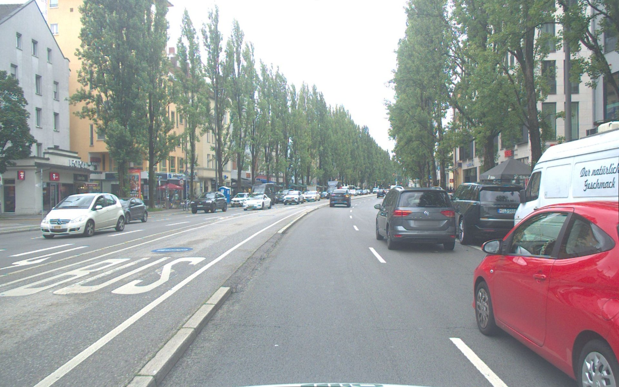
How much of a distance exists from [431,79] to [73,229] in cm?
2240

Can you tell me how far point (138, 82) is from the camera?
45.0 meters

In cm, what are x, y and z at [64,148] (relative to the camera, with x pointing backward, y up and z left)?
(-5748, 444, 2764)

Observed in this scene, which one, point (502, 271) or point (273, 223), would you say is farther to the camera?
point (273, 223)

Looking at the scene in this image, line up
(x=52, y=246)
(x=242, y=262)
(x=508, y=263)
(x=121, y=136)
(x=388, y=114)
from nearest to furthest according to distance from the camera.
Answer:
(x=508, y=263) → (x=242, y=262) → (x=52, y=246) → (x=121, y=136) → (x=388, y=114)

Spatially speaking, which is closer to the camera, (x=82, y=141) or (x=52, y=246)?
(x=52, y=246)

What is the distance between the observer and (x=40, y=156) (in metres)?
53.0

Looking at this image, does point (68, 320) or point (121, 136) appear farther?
point (121, 136)

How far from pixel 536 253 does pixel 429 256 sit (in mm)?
7601

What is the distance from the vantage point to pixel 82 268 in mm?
9982

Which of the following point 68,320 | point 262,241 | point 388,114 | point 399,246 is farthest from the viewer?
point 388,114

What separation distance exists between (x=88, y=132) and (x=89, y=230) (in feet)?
151

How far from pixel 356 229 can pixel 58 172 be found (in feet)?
129

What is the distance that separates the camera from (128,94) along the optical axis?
45.5m

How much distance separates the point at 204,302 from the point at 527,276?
3.96 m

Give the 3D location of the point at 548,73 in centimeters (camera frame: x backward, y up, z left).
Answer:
(-3231, 693, -1454)

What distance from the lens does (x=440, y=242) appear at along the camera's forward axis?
1339 centimetres

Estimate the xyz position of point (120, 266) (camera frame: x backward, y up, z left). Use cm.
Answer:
(-1005, -140, 374)

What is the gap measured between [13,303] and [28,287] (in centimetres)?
131

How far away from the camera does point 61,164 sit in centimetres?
5056

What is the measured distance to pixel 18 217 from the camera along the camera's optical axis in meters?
43.1

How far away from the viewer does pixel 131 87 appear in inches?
1795

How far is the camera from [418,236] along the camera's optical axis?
42.6 feet
